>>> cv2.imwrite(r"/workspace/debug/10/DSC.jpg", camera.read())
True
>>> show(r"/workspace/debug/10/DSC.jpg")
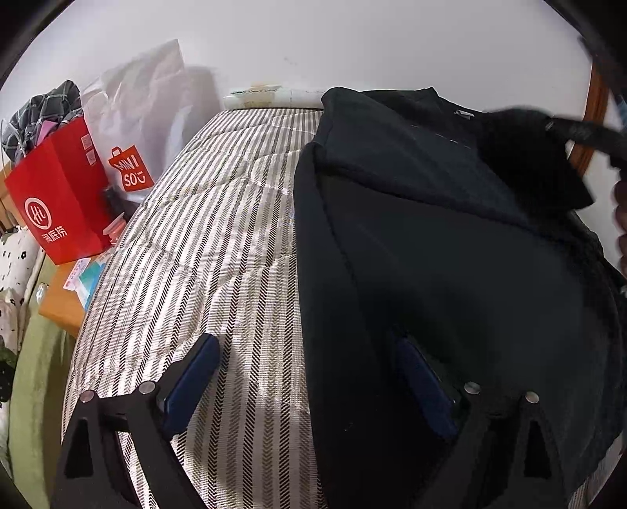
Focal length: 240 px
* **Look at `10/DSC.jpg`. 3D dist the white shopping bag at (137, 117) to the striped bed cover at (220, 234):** 316 millimetres.
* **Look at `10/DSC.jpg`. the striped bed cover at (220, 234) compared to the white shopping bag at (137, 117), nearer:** The striped bed cover.
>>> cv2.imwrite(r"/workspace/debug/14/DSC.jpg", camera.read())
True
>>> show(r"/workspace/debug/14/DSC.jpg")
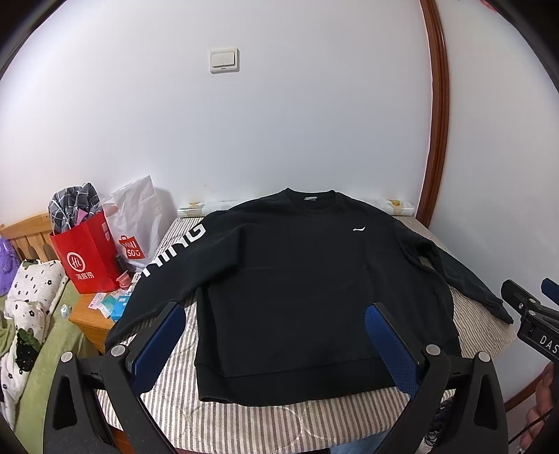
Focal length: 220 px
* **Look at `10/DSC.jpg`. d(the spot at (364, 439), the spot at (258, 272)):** 104 millimetres.
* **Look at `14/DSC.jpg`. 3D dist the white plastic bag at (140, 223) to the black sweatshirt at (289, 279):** 505 millimetres.
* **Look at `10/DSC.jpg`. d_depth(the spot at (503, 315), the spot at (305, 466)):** 45 millimetres.
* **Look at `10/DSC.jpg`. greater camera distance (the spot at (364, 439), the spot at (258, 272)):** The spot at (258, 272).
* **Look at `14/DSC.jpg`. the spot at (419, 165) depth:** 665 millimetres.
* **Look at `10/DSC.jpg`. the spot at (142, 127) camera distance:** 266 millimetres.
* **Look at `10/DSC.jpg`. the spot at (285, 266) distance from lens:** 142 millimetres.
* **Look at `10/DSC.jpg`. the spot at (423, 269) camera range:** 141 millimetres.
